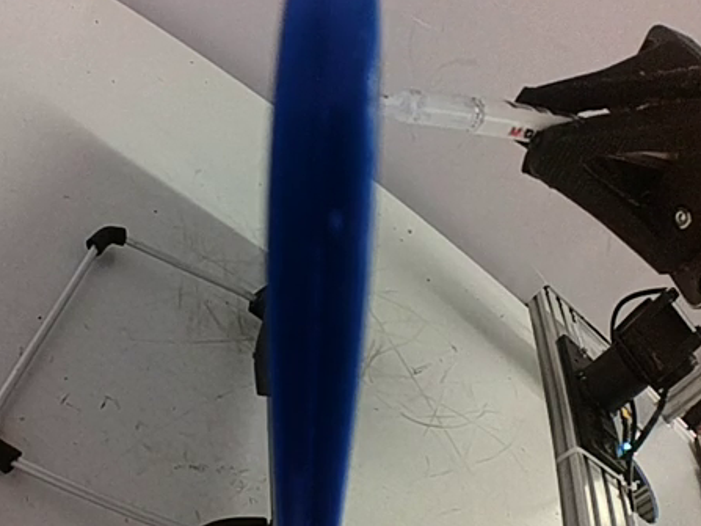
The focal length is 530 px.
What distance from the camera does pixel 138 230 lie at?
313mm

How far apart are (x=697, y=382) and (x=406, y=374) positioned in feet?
1.981

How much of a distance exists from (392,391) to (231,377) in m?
0.126

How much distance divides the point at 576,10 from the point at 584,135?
0.530 m

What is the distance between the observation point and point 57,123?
33.8cm

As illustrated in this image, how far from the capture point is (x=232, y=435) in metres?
0.246

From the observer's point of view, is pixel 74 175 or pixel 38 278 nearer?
pixel 38 278

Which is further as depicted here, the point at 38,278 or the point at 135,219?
the point at 135,219

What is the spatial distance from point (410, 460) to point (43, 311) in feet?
0.747

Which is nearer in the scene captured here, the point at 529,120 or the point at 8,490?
the point at 529,120

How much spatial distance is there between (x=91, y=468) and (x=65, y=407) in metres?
0.030

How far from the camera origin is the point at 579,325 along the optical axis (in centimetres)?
68.2

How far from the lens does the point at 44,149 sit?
308 millimetres

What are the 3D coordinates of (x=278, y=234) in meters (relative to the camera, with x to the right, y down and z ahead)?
(-0.005, -0.002, 0.038)

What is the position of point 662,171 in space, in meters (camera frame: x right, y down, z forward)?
(0.099, -0.029, 0.148)

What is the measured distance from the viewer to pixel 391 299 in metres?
0.449

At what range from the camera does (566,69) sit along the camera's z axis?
1.877 ft

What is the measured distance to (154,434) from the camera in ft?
0.720

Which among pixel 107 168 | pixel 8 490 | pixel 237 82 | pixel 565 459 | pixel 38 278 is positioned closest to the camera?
pixel 8 490

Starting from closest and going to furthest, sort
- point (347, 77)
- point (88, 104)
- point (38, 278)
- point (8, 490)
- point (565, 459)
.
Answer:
point (347, 77)
point (8, 490)
point (38, 278)
point (88, 104)
point (565, 459)

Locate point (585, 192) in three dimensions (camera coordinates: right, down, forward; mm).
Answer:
(67, -20, 141)

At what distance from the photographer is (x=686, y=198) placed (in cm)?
14.5

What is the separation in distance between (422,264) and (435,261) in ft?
0.106
